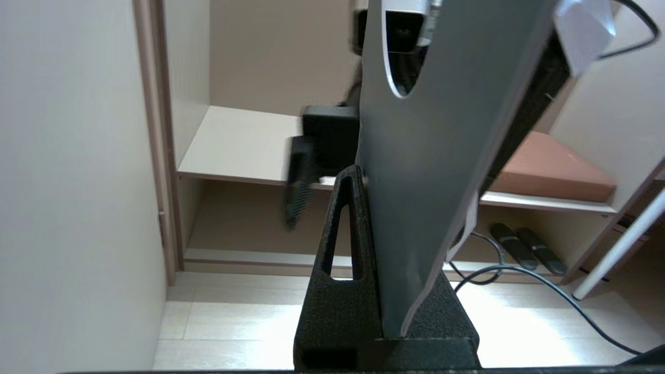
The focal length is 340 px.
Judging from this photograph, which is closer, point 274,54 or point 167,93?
point 167,93

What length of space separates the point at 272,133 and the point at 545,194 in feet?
3.45

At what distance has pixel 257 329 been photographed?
1037 millimetres

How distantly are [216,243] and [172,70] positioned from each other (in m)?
0.60

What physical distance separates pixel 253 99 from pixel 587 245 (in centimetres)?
146.1

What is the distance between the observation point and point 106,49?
543mm

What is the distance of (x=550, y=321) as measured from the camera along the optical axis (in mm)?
1304

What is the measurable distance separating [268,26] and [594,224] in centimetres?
145.3

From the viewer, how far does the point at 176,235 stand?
3.472 feet

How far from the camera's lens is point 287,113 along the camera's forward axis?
1351 mm

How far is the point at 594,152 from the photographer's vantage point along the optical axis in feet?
4.54

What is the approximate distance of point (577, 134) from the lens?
1.46 metres

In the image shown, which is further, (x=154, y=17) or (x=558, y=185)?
(x=558, y=185)

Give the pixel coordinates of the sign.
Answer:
(437, 155)

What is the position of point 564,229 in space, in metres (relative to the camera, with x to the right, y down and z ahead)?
(0.993, 0.158, 1.453)

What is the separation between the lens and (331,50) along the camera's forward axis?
119.5 centimetres

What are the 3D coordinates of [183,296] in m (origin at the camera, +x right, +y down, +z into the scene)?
(-0.484, 0.330, 1.068)
